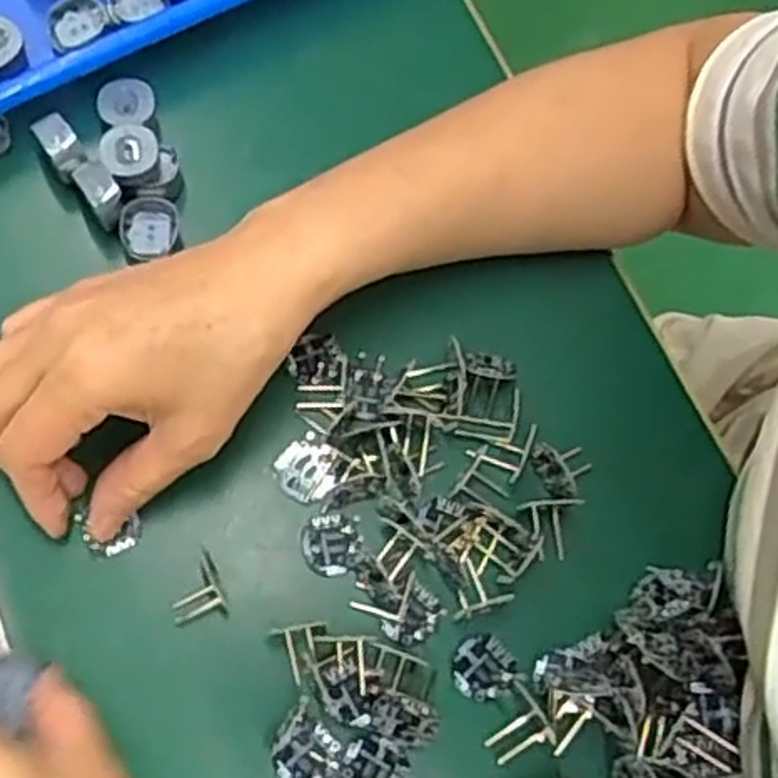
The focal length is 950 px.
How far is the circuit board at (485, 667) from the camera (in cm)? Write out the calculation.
Edge pixels: (450, 673), (519, 673)
Actual size: about 2.6 cm
Apparent size = 519 - 450 = 69 px
Depth = focal length * actual size / apparent size = 950 * 2.6 / 69 = 35.8 cm
